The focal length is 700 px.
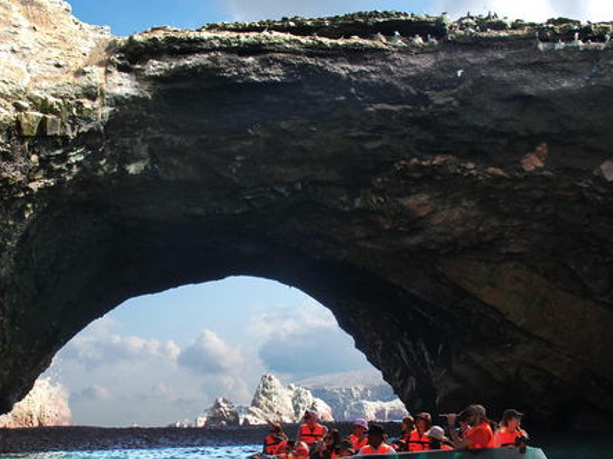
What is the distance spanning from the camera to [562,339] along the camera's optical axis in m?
22.0

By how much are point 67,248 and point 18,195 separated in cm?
328

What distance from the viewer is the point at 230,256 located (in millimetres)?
23236

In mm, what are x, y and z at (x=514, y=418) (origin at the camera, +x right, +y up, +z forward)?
(2312, -2118, 7925)

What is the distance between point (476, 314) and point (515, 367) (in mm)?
2344

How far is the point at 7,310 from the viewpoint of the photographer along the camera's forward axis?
19448 mm

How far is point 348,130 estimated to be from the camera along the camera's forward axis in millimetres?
18344

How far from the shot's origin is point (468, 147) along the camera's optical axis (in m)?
18.7

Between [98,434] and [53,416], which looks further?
[53,416]

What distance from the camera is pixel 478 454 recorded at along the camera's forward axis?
7410mm

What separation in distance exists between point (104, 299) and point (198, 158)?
7.80 m

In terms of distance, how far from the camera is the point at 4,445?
21.8 metres

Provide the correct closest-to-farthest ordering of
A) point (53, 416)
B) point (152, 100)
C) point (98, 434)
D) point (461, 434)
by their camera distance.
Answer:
point (461, 434), point (152, 100), point (98, 434), point (53, 416)

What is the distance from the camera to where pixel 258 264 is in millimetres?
24228

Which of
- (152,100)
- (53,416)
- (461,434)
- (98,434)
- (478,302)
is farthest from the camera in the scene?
(53,416)

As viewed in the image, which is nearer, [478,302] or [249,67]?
[249,67]

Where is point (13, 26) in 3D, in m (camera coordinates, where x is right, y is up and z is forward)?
(-7.35, 5.08, 17.37)

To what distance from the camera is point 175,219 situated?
64.2 ft

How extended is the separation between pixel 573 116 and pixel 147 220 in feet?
37.5

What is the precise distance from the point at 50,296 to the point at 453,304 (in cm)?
1254

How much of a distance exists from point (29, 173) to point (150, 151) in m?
3.13

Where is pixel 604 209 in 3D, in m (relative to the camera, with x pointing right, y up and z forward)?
(7.77, 0.49, 19.19)

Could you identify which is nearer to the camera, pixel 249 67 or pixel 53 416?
pixel 249 67
